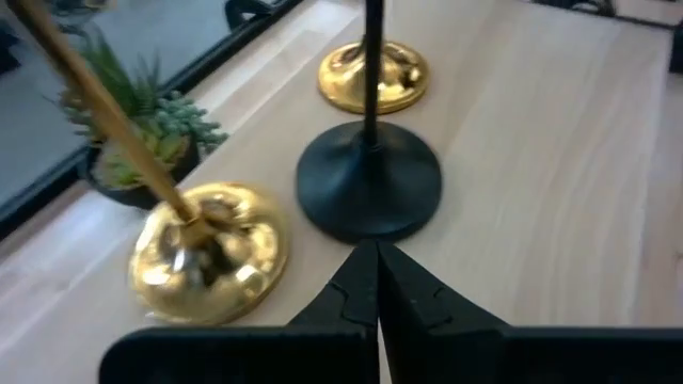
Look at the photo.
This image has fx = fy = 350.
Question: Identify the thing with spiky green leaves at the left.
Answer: It is a potted plant that looks like a succulent.

Question: Depth estimate for the spot at pixel <600, 123>, please.
Answer: 0.181 metres.

Question: Camera distance of the black holder seen at <367, 192>?
Answer: 0.148 metres.

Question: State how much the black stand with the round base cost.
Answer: The photo can't show what the stand cost, so I can't tell.

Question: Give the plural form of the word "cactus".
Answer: Cacti or cactuses

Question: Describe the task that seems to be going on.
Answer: A gripper seems to be approaching a group of stands on a table, perhaps to pick up or move one.

Question: From where this photo was taken, how far away is the spot at pixel <283, 154>?
Answer: 0.179 metres.

Question: The spot at pixel <77, 342> is how far from the camera?
Answer: 0.128 metres.

